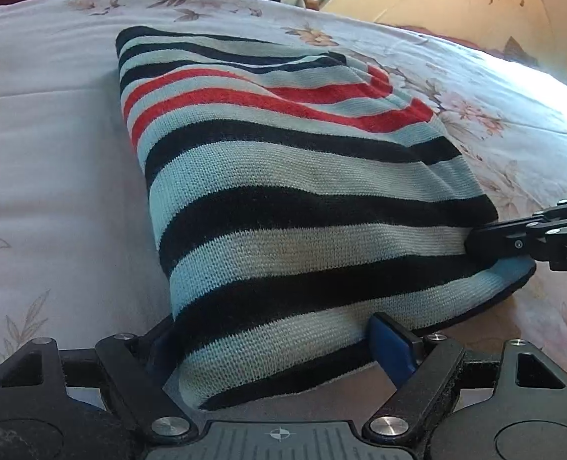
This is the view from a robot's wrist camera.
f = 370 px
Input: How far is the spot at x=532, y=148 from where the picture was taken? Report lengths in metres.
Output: 0.404 m
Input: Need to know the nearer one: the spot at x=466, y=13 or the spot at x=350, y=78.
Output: the spot at x=350, y=78
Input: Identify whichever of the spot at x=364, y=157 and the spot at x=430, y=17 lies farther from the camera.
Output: the spot at x=430, y=17
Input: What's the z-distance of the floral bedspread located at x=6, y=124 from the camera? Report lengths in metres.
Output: 0.208 m
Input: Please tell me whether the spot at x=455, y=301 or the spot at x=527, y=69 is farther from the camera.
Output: the spot at x=527, y=69
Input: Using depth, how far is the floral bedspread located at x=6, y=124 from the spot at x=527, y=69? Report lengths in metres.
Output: 1.063 m
